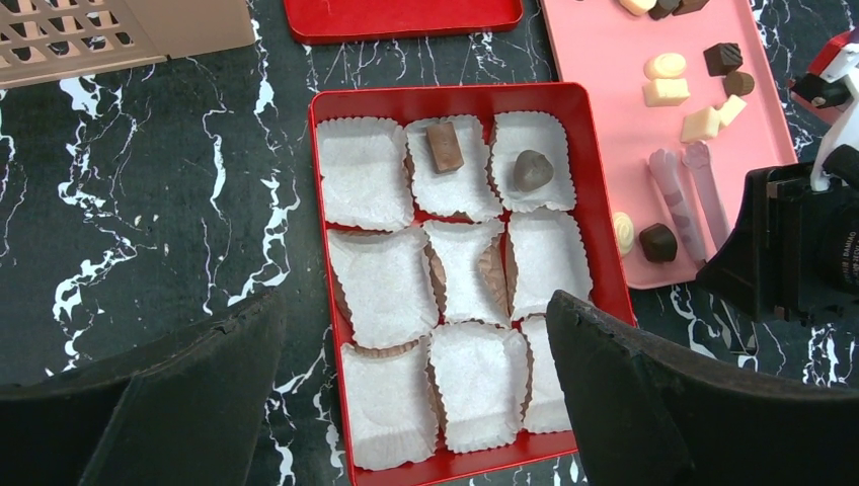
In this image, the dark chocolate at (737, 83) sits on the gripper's right.
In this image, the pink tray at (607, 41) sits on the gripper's right.
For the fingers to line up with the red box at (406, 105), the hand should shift 0.3 in left.
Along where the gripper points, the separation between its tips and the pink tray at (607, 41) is 12.6 in.
